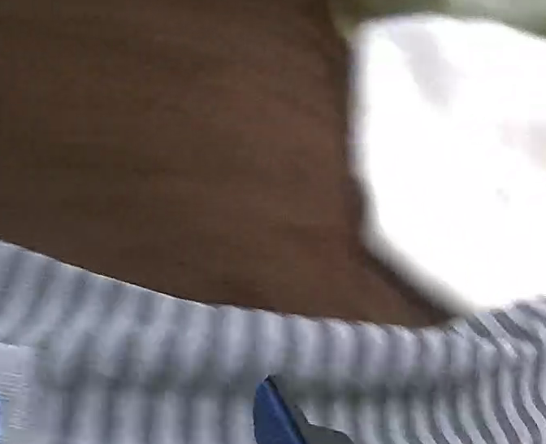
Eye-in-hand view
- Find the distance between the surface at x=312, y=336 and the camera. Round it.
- 23cm
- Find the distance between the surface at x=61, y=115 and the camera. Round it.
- 30cm
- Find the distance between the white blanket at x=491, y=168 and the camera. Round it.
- 37cm
